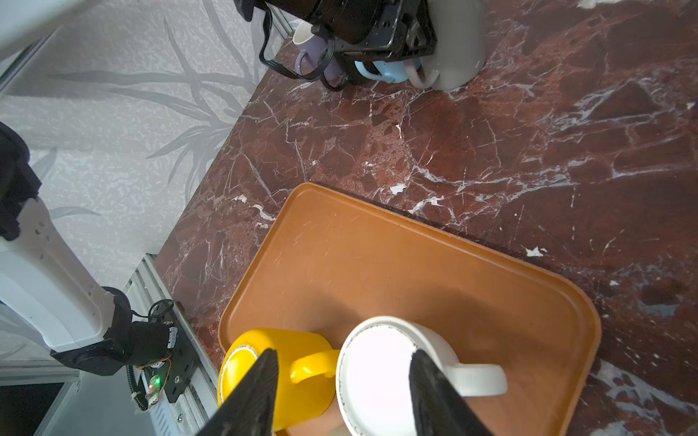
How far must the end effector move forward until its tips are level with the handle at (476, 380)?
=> 3.4 centimeters
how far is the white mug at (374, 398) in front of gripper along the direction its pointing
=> 3.7 centimeters
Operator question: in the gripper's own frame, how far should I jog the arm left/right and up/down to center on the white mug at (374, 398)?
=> 2.5 centimeters to the right and 9.1 centimeters down
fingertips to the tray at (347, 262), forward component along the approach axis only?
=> 19.9 centimeters
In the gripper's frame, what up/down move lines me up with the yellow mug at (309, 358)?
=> 10.6 centimeters down
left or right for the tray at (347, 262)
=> right
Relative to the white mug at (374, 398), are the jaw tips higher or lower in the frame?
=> higher
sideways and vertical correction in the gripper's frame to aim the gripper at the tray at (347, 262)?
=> 1.3 centimeters to the right and 10.2 centimeters down
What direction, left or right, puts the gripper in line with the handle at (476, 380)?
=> right
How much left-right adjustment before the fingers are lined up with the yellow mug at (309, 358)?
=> 2.4 centimeters to the left
